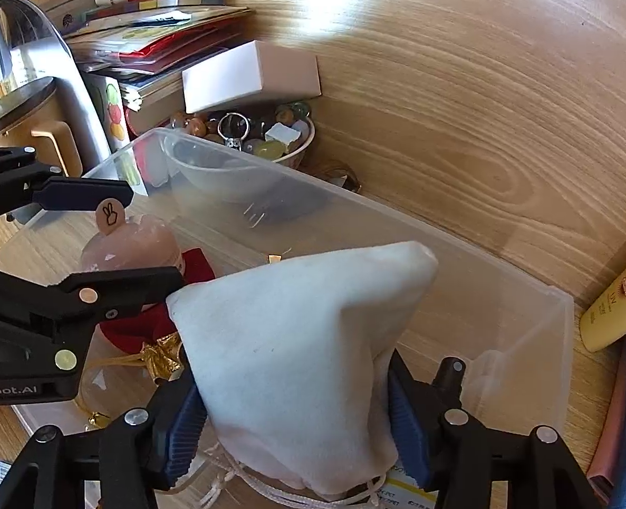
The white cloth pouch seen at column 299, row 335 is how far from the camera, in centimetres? 7.4 cm
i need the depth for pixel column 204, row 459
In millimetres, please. 125 mm
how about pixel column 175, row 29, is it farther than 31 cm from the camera no
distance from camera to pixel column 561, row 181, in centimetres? 16.7 cm
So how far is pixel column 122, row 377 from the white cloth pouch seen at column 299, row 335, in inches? 5.1 in
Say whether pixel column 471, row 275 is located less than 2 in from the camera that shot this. no
